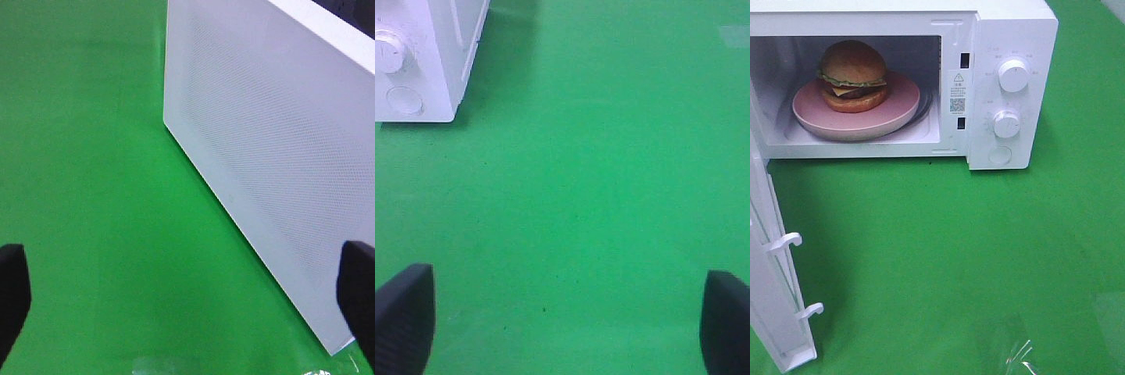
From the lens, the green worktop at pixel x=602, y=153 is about 50.8 centimeters away.
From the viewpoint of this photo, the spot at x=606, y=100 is 56.7 centimeters away.
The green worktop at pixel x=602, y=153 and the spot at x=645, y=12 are 30.5 centimeters apart.
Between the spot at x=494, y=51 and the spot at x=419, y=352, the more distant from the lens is the spot at x=494, y=51.
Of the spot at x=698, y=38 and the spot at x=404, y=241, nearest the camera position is the spot at x=404, y=241.
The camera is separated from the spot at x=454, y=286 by 40.7 centimeters.
